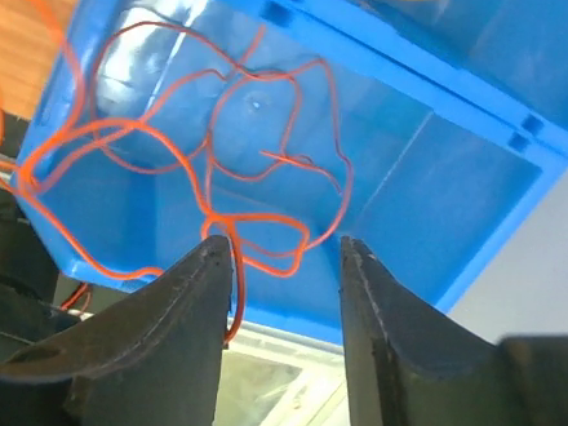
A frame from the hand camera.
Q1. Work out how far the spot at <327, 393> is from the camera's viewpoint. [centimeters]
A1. Close to 51.6 cm.

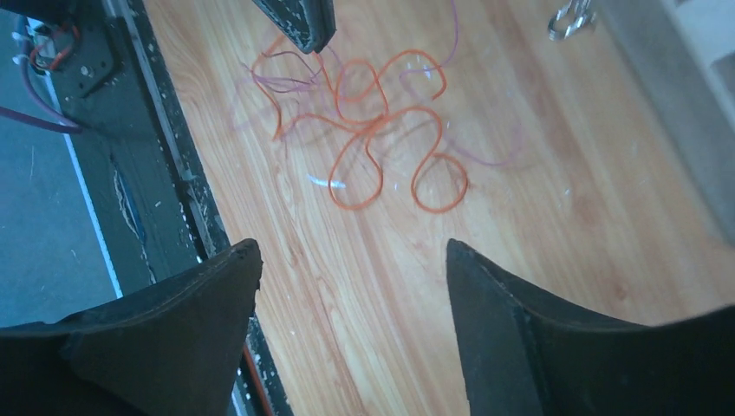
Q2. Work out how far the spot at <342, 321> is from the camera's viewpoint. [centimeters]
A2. Close to 28.6 cm.

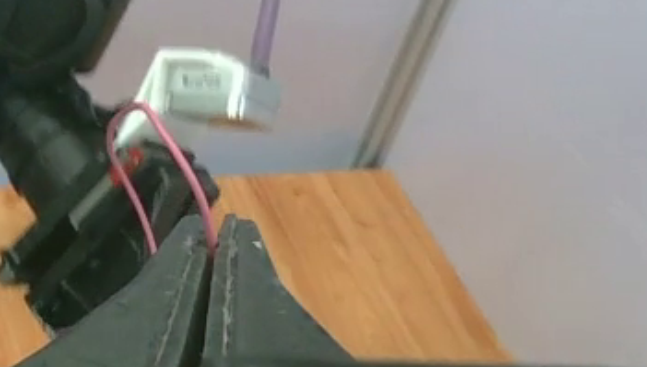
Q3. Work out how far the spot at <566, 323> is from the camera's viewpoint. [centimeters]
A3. Close to 82.9 cm.

